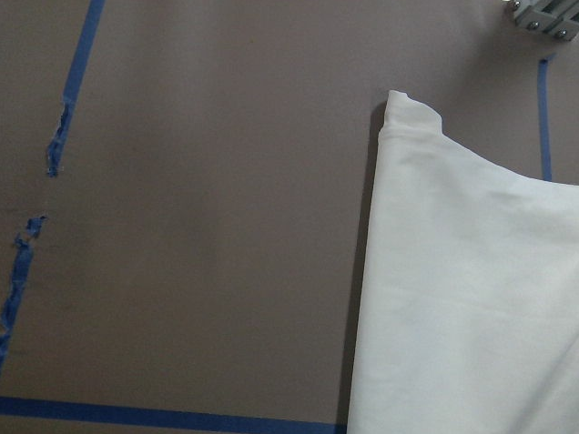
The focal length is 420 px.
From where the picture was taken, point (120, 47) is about 319 millimetres away.
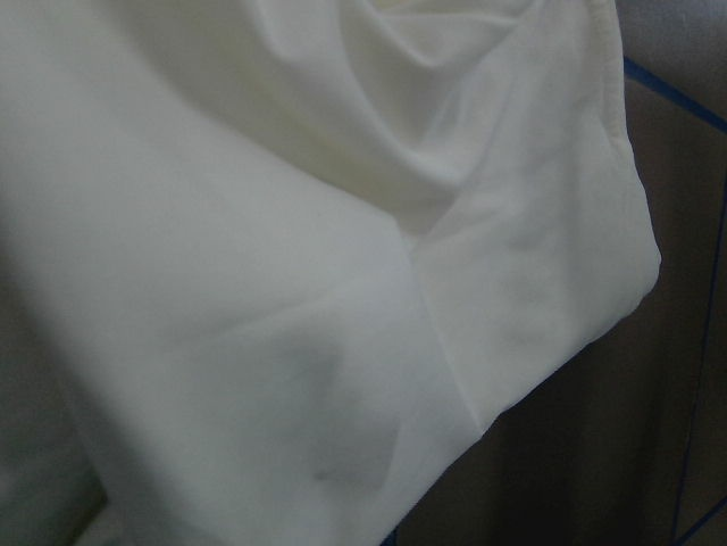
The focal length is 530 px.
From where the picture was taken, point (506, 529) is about 279 millimetres away.
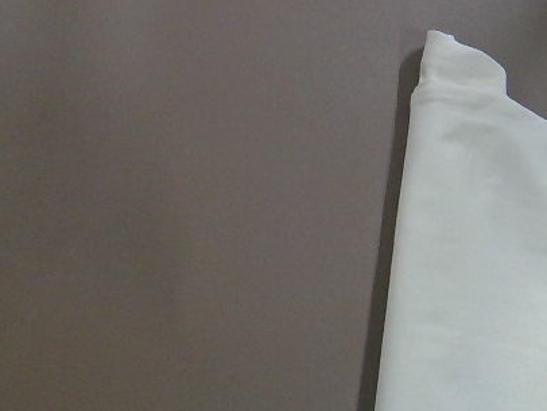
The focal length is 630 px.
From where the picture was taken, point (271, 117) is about 325 millimetres away.
